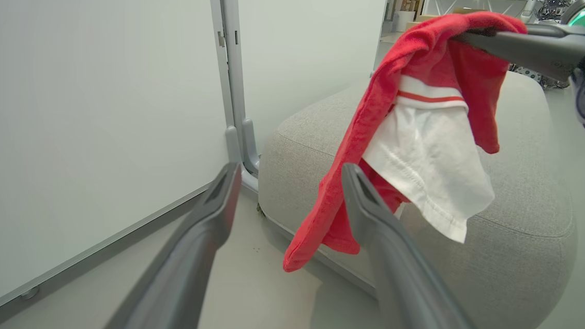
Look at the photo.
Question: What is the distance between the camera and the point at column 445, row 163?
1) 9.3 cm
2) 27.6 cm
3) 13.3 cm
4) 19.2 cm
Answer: 4

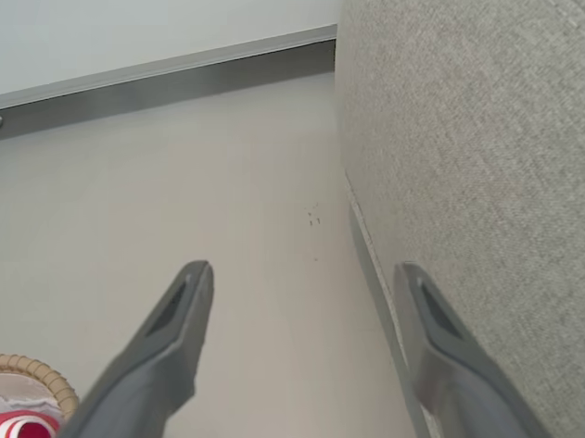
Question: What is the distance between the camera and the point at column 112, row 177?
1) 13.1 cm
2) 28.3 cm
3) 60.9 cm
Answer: 3

